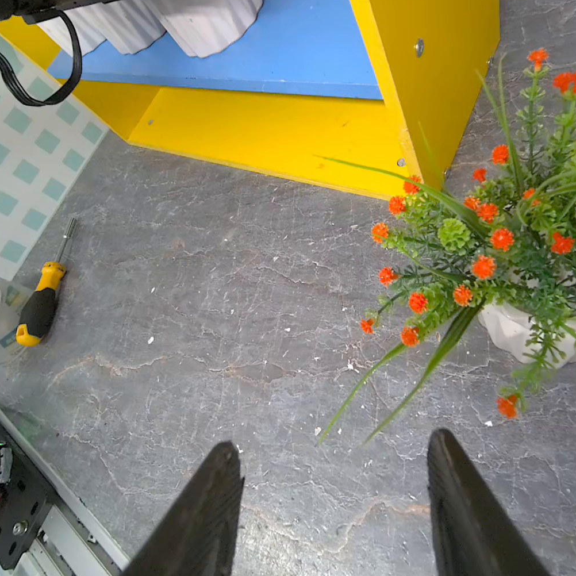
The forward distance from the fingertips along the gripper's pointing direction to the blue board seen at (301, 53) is 266 mm.
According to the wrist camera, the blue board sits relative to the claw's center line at 83 mm up.
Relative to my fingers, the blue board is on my left.
